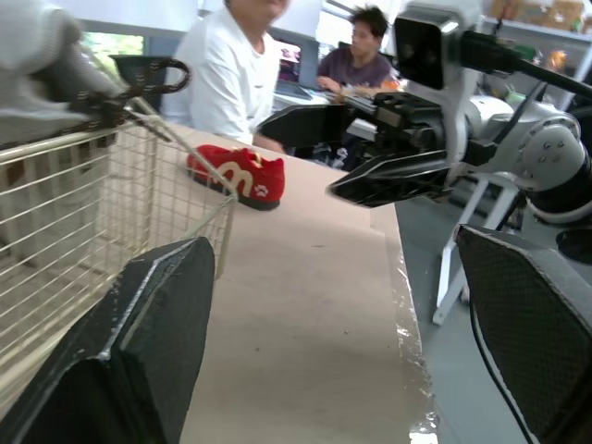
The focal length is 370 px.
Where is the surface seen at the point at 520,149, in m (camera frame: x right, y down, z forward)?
(0.169, -0.055, 0.276)

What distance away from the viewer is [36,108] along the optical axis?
0.17 meters

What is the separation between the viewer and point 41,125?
16.7 cm

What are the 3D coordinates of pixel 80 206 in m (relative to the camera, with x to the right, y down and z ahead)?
(-0.135, -0.009, 0.225)

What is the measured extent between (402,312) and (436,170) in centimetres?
18.5

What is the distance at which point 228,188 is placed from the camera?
248 millimetres

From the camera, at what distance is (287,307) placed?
0.32 m

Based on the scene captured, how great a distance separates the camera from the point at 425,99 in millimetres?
244

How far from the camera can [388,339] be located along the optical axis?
309 millimetres

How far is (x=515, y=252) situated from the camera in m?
0.07

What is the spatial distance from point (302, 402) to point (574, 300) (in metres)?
0.21

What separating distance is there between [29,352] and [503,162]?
34.7 cm

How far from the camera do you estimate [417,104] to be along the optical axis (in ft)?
0.78

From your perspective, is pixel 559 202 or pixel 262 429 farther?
pixel 559 202

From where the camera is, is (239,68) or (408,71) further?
(239,68)

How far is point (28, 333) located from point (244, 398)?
138mm

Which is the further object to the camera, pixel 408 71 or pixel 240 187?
pixel 240 187
